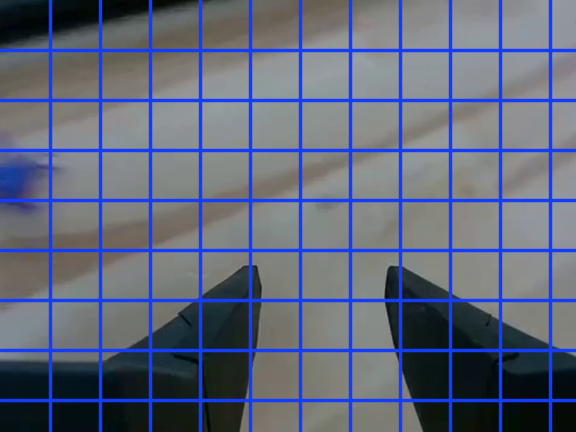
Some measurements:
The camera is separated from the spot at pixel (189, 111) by 6.5 inches.
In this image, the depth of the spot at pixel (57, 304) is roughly 5.3 inches.
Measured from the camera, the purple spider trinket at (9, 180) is 5.5 inches away.
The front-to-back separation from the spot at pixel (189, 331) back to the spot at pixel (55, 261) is 2.8 inches.
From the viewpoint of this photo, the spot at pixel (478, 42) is 8.4 inches away.
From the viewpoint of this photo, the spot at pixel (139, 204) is 5.9 inches away.
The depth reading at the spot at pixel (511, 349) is 2.4 inches.
